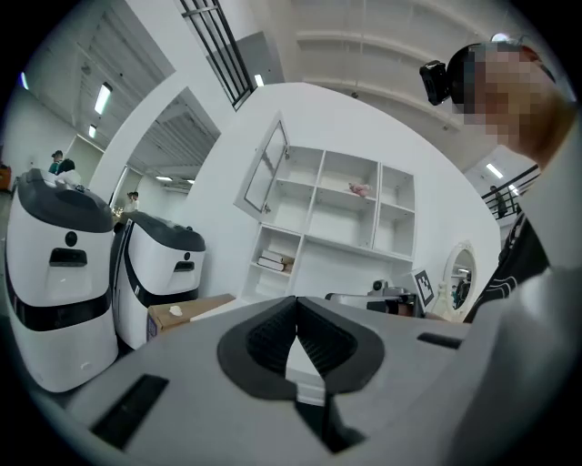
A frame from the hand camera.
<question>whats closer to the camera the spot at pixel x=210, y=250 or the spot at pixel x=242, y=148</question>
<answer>spot at pixel x=210, y=250</answer>
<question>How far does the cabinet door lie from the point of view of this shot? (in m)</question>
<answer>0.713</answer>
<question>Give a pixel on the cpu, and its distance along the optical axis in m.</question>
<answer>no cpu in this image</answer>
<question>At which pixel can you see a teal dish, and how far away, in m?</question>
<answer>not in this picture</answer>
